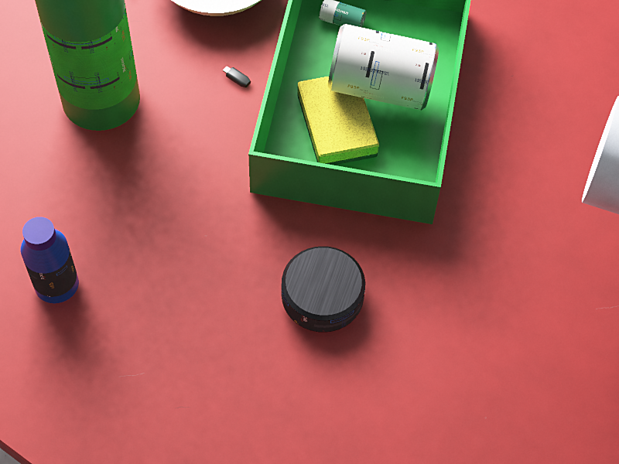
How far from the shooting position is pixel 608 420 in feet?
3.887

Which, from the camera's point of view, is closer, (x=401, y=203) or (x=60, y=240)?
(x=60, y=240)

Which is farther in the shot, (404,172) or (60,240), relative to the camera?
(404,172)

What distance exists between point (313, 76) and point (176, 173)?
0.201m

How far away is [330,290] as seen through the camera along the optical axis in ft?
3.971

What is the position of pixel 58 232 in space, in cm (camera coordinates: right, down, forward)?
(-24.5, 0.0, 117.8)

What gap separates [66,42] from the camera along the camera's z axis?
1.211m

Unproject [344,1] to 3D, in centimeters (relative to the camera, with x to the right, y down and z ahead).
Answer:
(4.2, -27.6, 144.1)

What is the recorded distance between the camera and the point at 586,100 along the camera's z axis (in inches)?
54.31

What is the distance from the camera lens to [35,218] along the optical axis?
1.158m

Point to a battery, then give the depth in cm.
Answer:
(342, 14), 140.1 cm

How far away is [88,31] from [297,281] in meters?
0.324

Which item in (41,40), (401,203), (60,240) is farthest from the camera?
(41,40)

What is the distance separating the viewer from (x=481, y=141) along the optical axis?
1.347 metres

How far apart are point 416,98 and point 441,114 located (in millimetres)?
75

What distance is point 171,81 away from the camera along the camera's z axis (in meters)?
1.379

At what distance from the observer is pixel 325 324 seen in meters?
1.205
